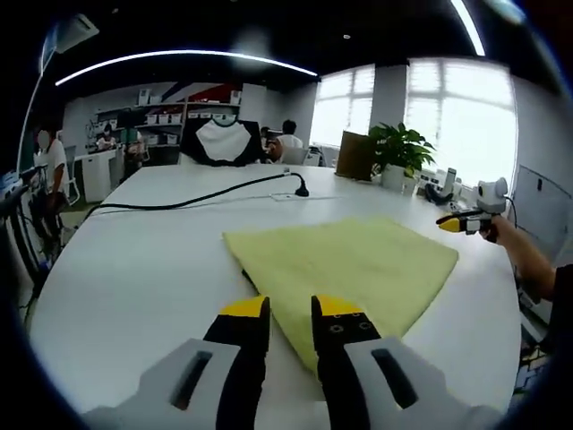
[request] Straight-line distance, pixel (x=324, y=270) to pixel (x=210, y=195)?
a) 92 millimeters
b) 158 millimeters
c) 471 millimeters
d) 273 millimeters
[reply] d)
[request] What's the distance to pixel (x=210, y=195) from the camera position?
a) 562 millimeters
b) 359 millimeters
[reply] b)
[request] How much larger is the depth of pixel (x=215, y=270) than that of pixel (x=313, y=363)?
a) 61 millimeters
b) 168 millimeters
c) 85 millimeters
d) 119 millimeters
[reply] c)
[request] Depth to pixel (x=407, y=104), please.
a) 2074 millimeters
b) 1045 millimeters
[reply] a)
